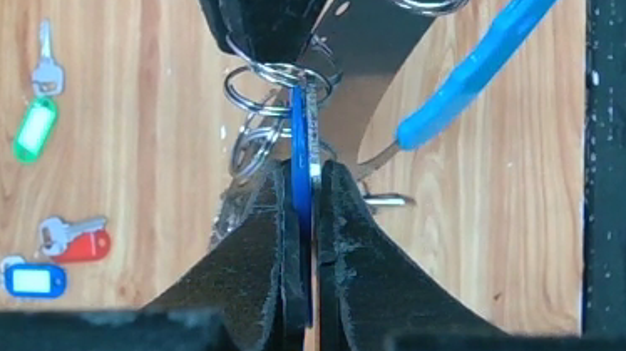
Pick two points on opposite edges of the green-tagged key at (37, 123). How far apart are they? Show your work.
Physical size: about 4.9 cm
Endpoints: (21, 161), (49, 97)
Size in the image = sqrt((49 - 21)^2 + (161 - 97)^2) = 70 px
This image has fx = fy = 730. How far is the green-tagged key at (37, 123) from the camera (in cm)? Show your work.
Depth = focal length * physical size / size in the image = 730 * 4.9 / 70 = 51.1 cm
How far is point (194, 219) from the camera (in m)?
0.453
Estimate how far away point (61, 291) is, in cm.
47.8
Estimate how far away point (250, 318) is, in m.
0.075
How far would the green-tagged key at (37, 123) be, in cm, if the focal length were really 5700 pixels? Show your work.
Depth = focal length * physical size / size in the image = 5700 * 4.9 / 70 = 399.0 cm
